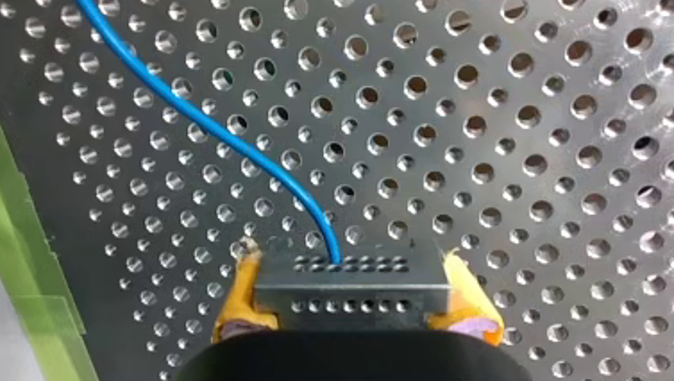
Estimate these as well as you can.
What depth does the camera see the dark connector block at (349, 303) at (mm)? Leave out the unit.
113
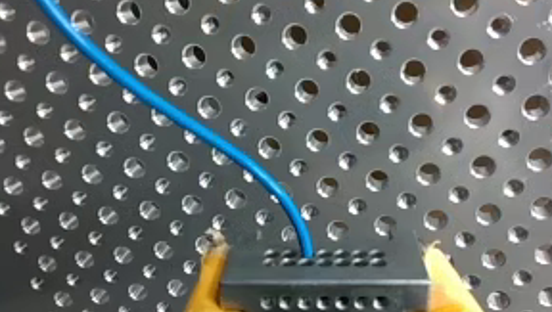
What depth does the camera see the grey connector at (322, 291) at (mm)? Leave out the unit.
109
